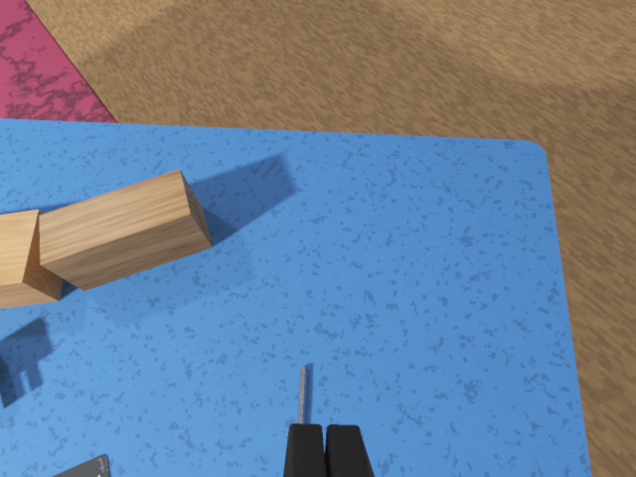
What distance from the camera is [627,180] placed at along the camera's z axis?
1167mm

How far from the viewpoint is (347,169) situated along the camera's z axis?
336mm

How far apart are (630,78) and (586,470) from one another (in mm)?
1493

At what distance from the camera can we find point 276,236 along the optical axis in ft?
1.023

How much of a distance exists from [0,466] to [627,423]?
3.596 ft

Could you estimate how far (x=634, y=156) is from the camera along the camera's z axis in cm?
120.0

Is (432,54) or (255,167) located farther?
(432,54)

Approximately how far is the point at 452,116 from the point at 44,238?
49.56 inches

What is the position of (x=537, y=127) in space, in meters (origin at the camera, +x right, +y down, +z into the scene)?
(0.645, -0.329, 1.265)

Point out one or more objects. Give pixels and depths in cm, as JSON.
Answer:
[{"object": "block", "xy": [123, 232], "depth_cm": 26.2}]

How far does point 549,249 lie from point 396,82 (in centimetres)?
121.3

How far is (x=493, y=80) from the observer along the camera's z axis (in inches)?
53.54

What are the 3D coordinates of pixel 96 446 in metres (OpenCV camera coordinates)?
(-0.141, 0.132, 0.250)

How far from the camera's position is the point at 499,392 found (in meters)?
0.256

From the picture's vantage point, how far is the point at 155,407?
0.259 metres

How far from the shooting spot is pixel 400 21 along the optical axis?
152.1 cm
